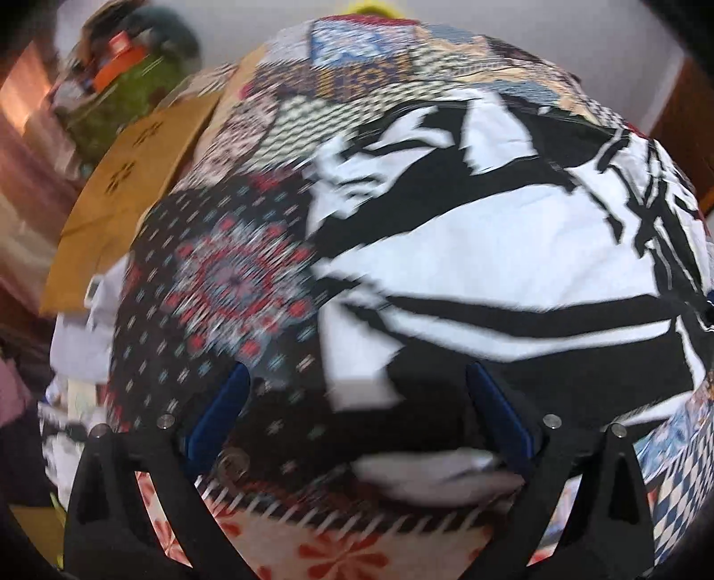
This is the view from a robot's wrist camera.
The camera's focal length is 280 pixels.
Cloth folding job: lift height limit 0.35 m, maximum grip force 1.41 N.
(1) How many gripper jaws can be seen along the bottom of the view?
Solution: Two
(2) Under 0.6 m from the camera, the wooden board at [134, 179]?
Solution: Yes.
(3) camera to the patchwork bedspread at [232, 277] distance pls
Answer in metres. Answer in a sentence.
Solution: The distance between the camera and the patchwork bedspread at [232, 277] comes out to 0.16 m.
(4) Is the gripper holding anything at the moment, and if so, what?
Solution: Nothing that can be seen
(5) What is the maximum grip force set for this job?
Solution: The maximum grip force is 1.41 N.
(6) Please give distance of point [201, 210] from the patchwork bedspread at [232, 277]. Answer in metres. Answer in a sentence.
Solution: The distance separating point [201, 210] and the patchwork bedspread at [232, 277] is roughly 0.07 m.
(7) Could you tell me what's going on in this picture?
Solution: A gripper with two dark jaws is over a bed with a colourful patchwork cover, where a black-and-white patterned cloth and a dark cloth with a red and white medallion design are spread out.
